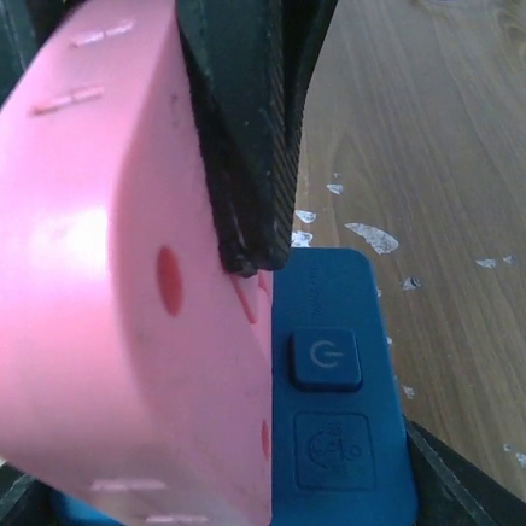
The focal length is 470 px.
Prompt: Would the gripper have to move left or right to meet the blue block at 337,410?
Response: Right.

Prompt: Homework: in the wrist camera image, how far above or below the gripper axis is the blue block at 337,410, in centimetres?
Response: Up 2 cm.

